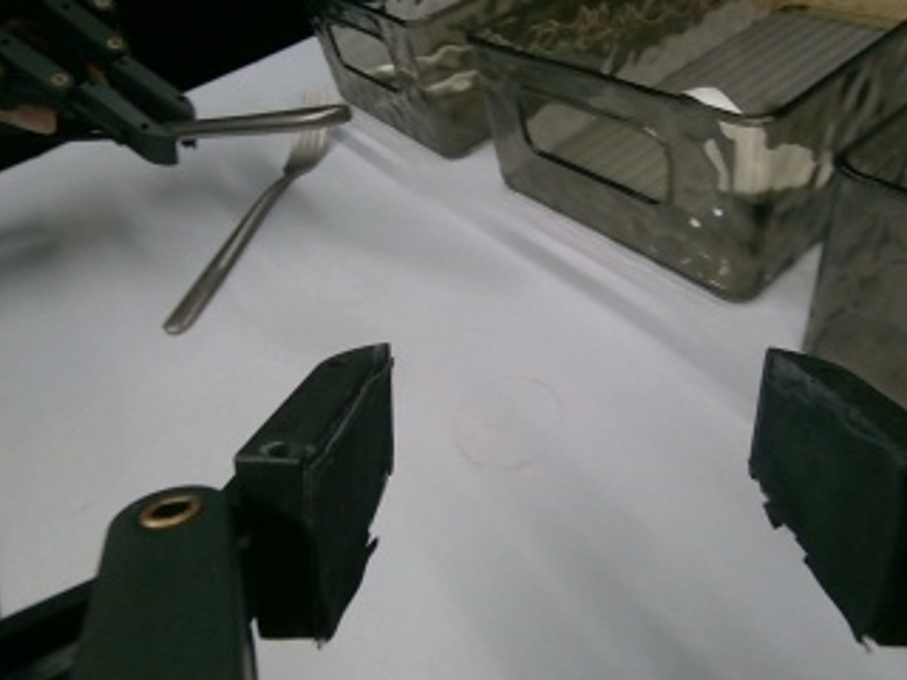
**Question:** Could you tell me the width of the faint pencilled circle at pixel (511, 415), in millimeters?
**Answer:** It's about 39 millimeters across.

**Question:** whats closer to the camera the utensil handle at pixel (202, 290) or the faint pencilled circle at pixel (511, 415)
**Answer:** It's the faint pencilled circle.

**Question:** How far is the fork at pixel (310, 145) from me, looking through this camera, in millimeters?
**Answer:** Maybe 390 millimeters.

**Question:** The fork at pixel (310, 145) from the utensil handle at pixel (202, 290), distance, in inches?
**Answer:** Approximately 5.2 inches.

